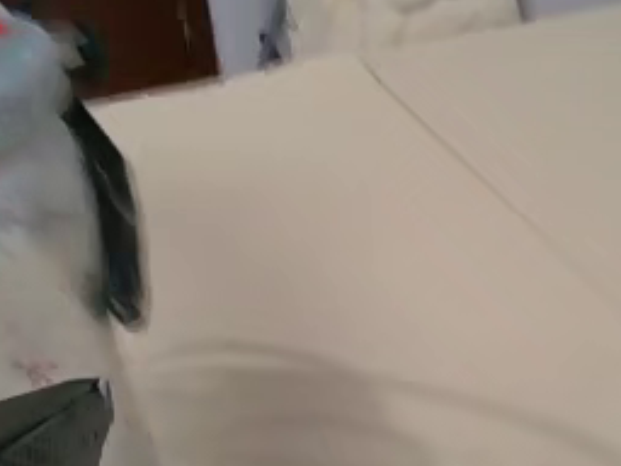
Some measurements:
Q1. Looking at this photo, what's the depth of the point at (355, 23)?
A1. 113.2 centimeters

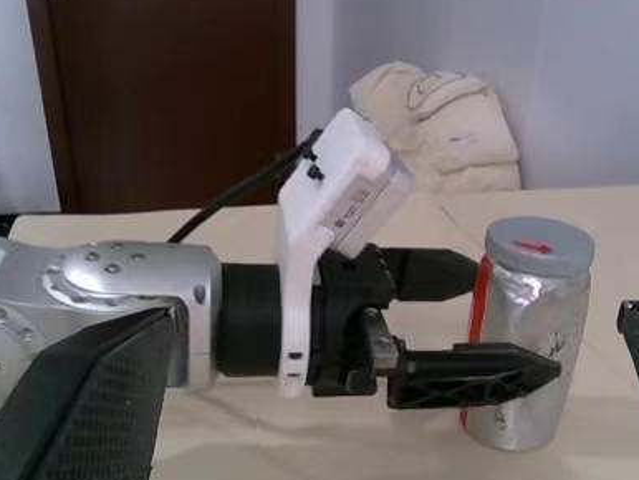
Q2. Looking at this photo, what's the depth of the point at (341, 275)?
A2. 25.5 centimeters

